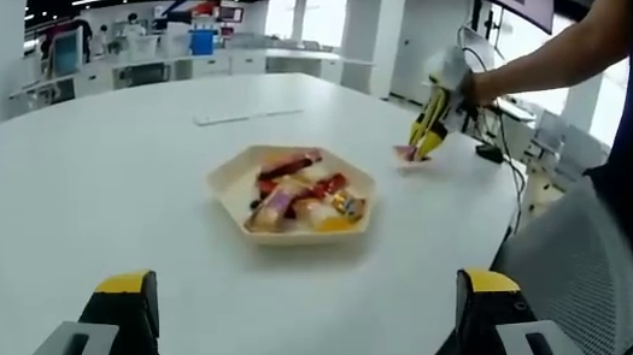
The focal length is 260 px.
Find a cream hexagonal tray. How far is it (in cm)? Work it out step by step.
Location: (234, 179)
Edges: (214, 195), (375, 195)
Span in the image = 375 − 214 = 161 px
Real span ≈ 20.7 cm
Distance = focal length × real span ÷ span in the image = 260 × 20.7 ÷ 161 = 33.4 cm
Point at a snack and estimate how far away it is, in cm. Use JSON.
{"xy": [268, 216], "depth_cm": 25.8}
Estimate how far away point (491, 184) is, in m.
0.442
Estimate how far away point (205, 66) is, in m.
2.206
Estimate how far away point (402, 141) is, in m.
0.587
